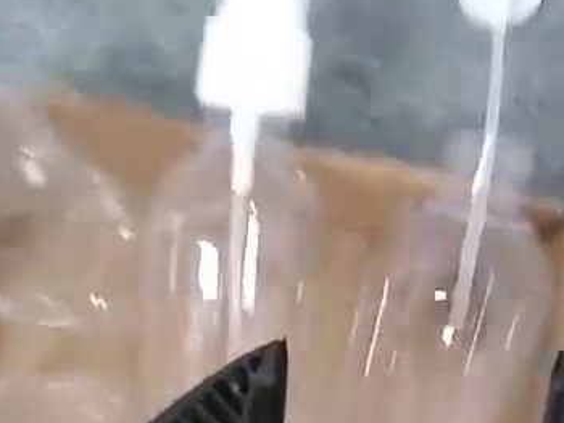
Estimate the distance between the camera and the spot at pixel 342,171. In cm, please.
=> 19.0
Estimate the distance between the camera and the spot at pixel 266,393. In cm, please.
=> 11.8
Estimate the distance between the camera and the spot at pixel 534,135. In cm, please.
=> 21.5
